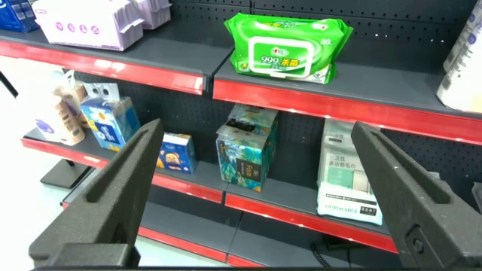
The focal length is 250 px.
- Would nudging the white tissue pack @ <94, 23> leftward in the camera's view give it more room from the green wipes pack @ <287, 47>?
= yes
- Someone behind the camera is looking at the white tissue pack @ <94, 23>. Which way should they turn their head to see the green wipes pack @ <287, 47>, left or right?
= right
